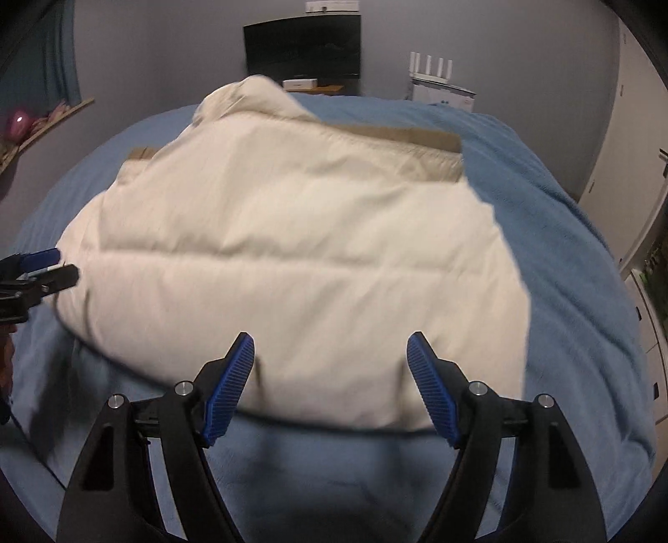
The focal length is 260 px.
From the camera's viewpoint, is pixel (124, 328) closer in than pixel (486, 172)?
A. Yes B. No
A. Yes
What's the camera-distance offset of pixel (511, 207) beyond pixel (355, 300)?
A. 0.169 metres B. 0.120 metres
A. 0.169 metres
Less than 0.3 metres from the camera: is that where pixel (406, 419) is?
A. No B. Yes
B. Yes
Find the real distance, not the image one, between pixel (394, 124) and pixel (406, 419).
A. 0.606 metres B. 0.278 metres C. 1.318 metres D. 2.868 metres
A. 0.606 metres
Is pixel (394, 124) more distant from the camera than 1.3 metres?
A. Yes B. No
B. No
